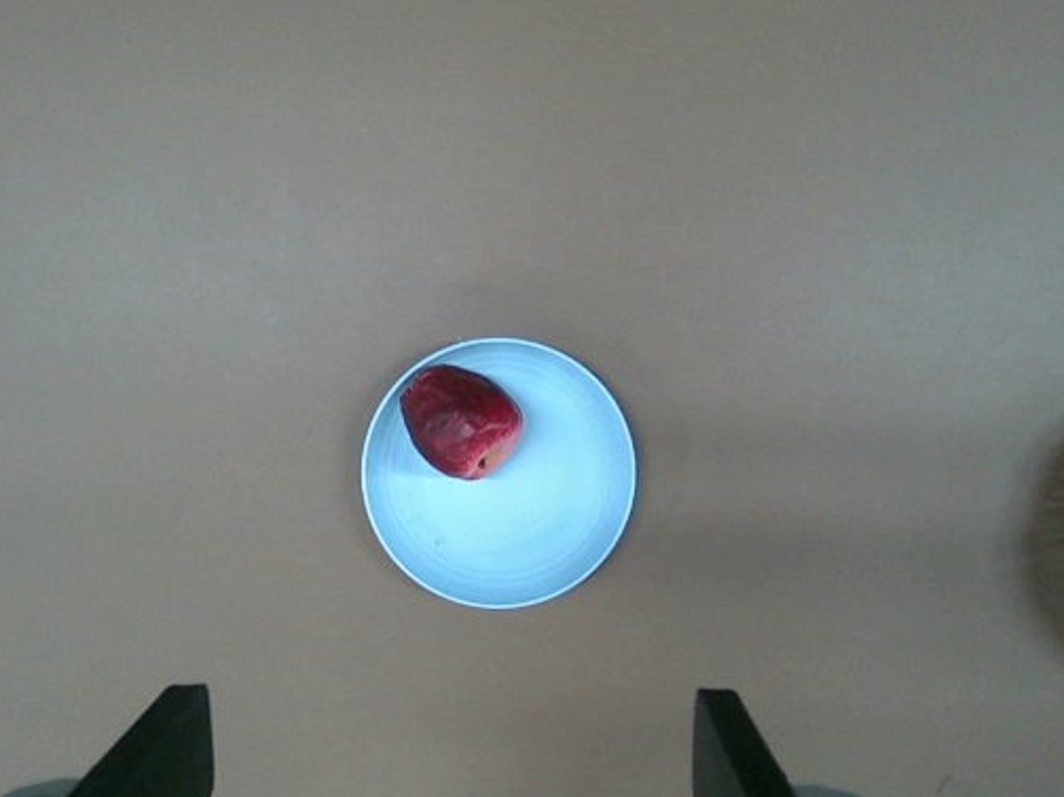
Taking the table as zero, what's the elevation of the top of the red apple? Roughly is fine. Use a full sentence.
The top of the red apple is 72 millimetres above the table.
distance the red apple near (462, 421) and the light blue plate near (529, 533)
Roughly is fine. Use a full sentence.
The red apple near (462, 421) and the light blue plate near (529, 533) sit about 122 millimetres from each other.
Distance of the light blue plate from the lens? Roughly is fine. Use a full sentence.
In camera coordinates, the light blue plate has a depth of 621 millimetres.
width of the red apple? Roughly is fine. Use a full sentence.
The true width of the red apple is 83 millimetres.
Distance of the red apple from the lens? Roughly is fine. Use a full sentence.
From where the picture was taken, the red apple is about 546 millimetres away.
